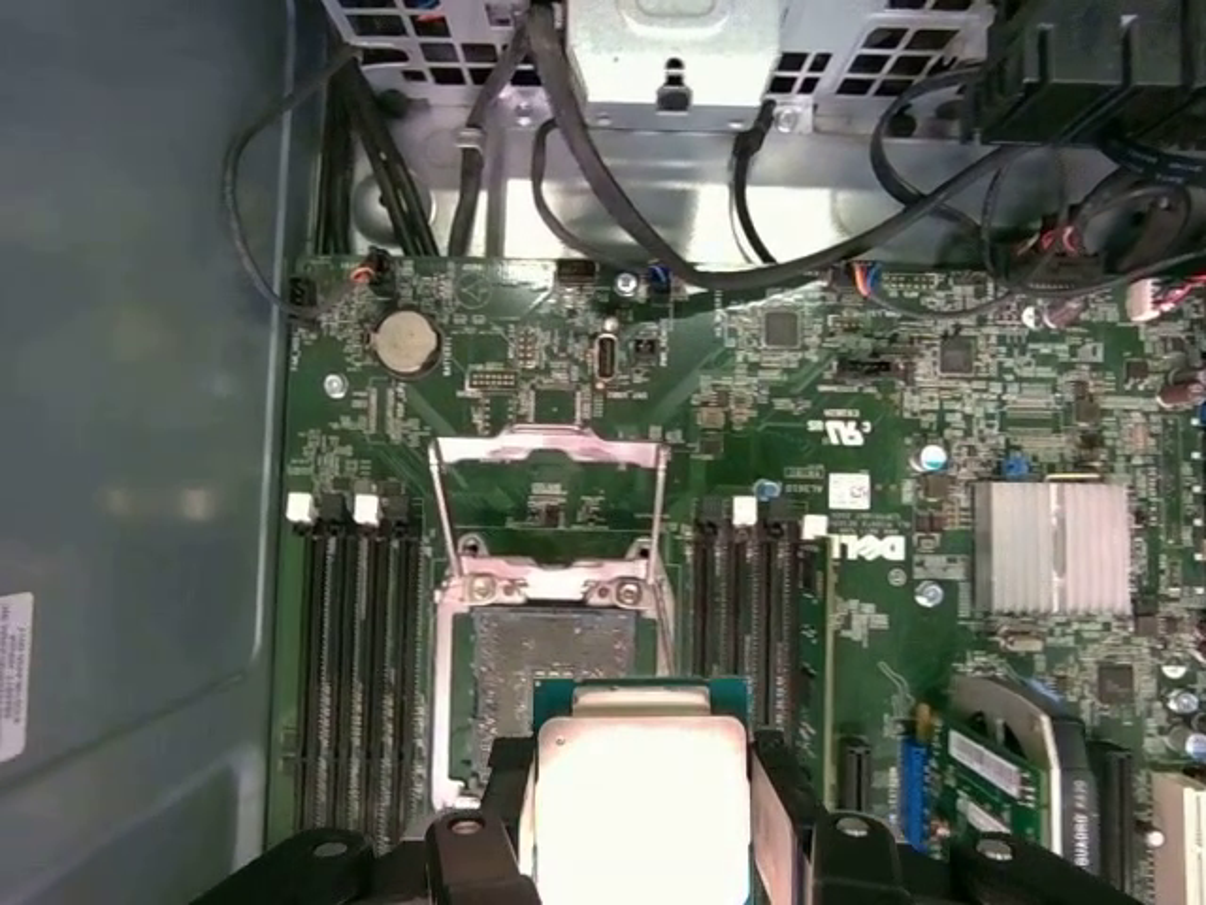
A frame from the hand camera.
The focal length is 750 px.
Edge to edge, how wide is the coin battery at x=404, y=340?
Answer: 2.3 cm.
How far does the camera sit from the heatsink at x=1052, y=549?
Answer: 23.0 cm.
Give the depth of the cpu cover at x=547, y=445 relative to the camera.
Answer: 24.2 cm.
Where along the depth axis is the coin battery at x=404, y=340, counting from the camera?
Answer: 24.0 cm.
